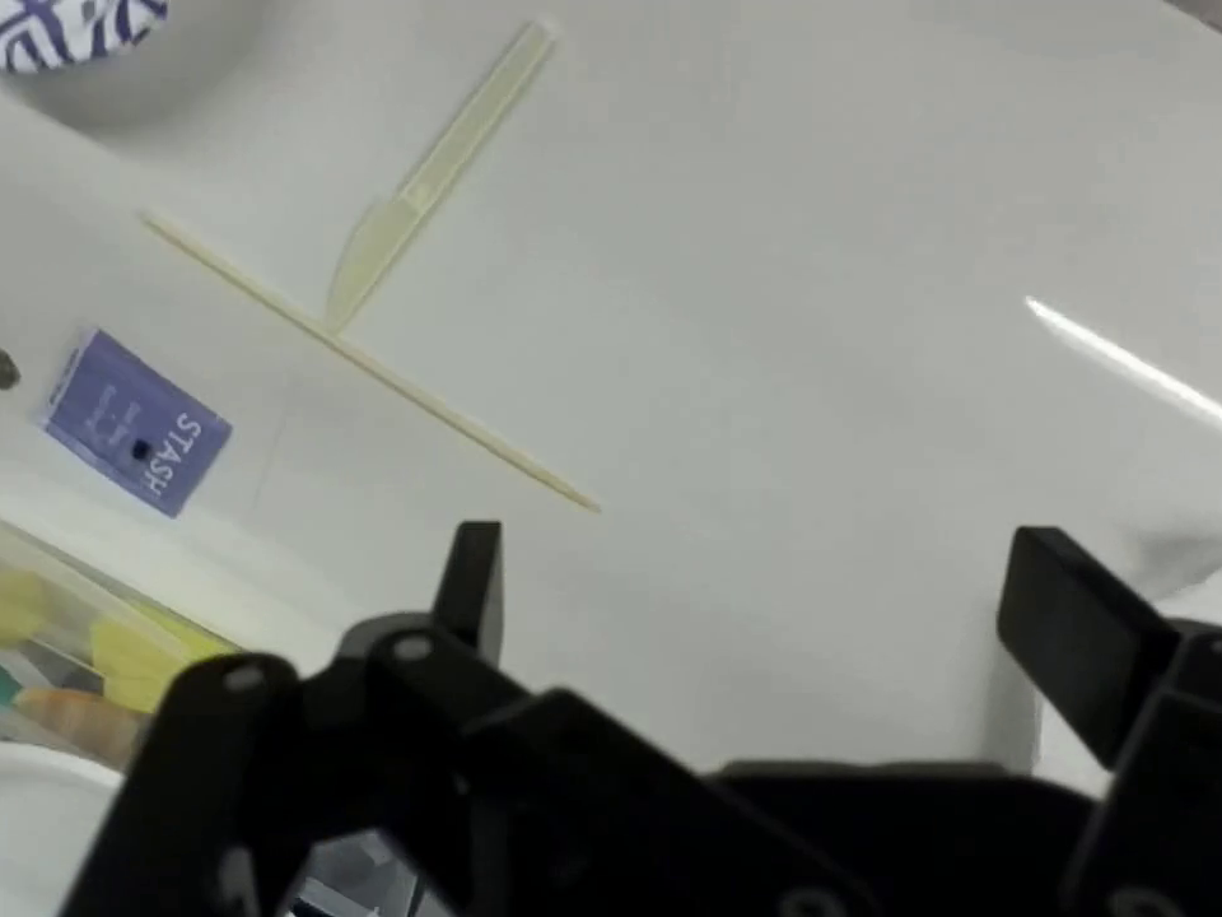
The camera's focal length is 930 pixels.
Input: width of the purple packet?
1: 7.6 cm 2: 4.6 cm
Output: 1: 7.6 cm
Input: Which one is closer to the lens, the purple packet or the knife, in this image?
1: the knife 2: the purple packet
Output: 1: the knife
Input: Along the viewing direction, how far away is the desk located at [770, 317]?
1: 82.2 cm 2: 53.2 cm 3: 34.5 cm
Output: 3: 34.5 cm
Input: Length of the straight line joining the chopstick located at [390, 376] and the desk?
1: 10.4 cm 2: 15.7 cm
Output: 2: 15.7 cm
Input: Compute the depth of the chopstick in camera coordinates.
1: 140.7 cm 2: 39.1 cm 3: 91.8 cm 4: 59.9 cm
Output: 2: 39.1 cm
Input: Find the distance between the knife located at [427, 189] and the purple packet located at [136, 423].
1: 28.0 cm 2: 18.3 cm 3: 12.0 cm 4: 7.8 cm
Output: 2: 18.3 cm
